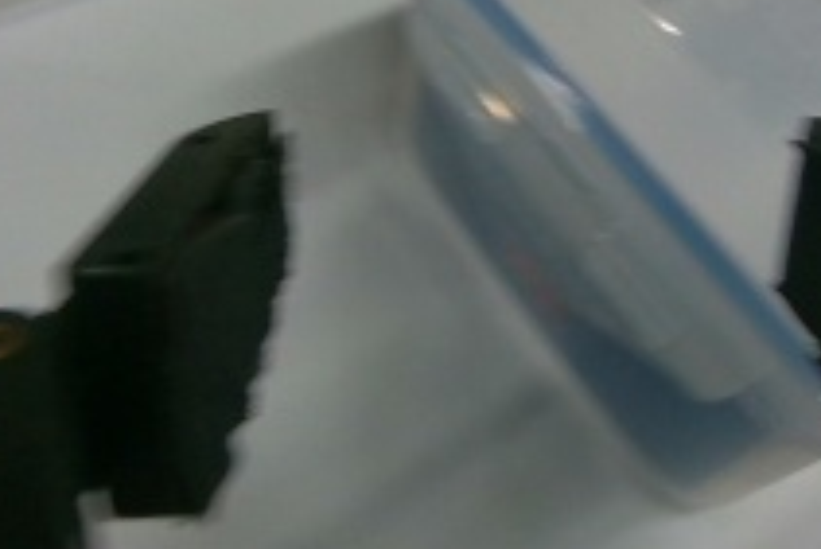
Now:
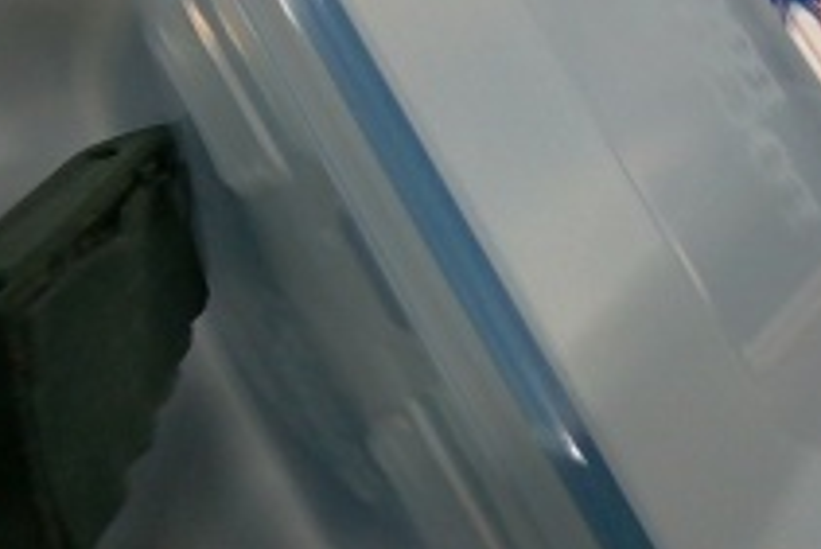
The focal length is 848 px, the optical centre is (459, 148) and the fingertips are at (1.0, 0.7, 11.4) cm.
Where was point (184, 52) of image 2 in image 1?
[467, 70]
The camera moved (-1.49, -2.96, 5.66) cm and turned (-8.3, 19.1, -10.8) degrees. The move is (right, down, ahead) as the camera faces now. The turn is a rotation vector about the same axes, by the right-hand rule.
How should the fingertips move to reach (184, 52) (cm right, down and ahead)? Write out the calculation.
Match in image 1: (467, 70)
Lens distortion: small
Corrected for the turn = (467, 70) rotated by (8.3, -19.1, 10.8) degrees = (201, -89)
Shift in y = -89 - 52 = -141 px
Pixels from centre = -89 - 148 = -237 px
Depth = (focal length · move down - pixels from centre · move ahead) / shift = (848 · (-2.96) - (-237) · 5.66) / (-141) = (-2510.08 - (-1341.42)) / (-141) = -1168.66 / (-141) = 8.3 cm
Right of the camera = (x - centre x) · depth / focal length = (184 - 459) · 8.3 / 848 = -2.7 cm
Down from the camera = (y - centre y) · depth / focal length = (52 - 148) · 8.3 / 848 = -0.9 cm
From the fingertips = (right, down, depth) - fingertips = (-2.7, -0.9, 8.3) - (1.0, 0.7, 11.4) = (-3.7, -1.6, -3.1) cm
Between the fingers? no
